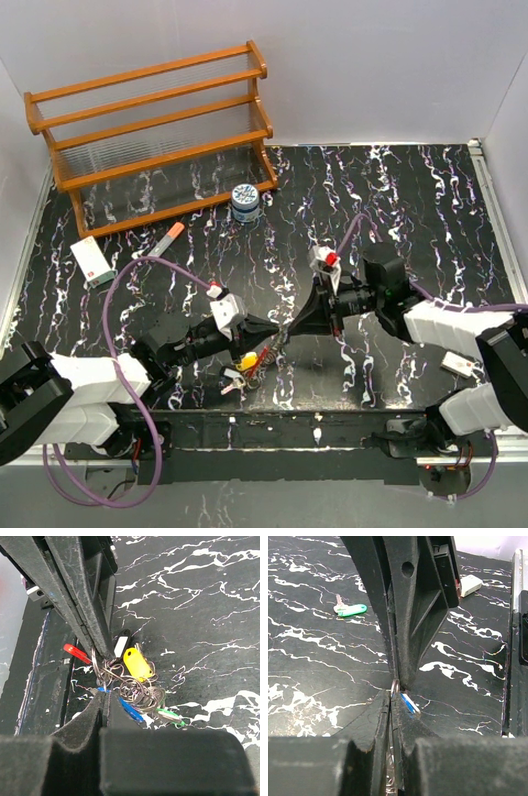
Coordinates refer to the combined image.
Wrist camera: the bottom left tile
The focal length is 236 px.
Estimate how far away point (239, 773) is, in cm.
3.0
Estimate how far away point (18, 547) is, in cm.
12.9
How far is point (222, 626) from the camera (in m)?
0.26
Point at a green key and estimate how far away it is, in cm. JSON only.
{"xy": [170, 715], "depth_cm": 23.8}
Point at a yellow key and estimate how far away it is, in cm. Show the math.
Pixel: (138, 663)
Edges: (128, 670), (145, 658)
Size in pixels = √((145 − 128)² + (670 − 658)²) = 21 px
Physical size ≈ 2.5 cm
Depth = focal length × physical size / size in pixels = 236 × 2.5 / 21 = 28.1 cm
